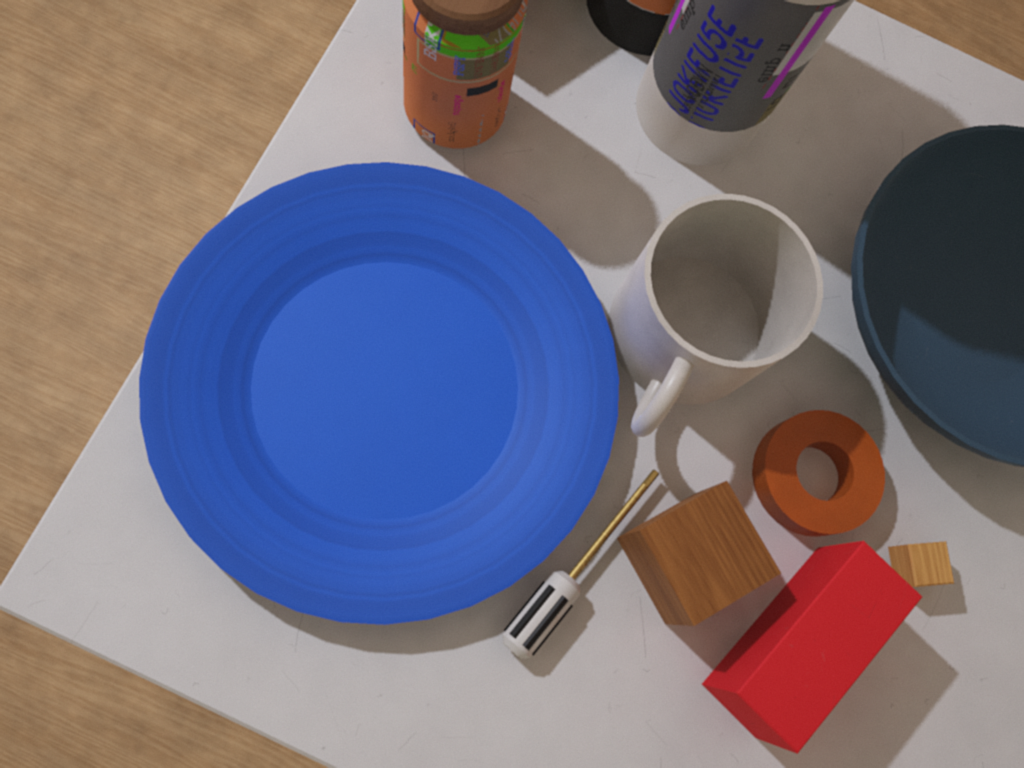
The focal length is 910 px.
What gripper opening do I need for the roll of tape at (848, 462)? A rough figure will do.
Just about 7 centimeters.
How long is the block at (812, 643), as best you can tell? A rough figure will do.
Approximately 11 centimeters.
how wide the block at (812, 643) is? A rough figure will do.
Best guess: 6 centimeters.
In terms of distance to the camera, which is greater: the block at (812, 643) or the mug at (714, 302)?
The mug, I'd say.
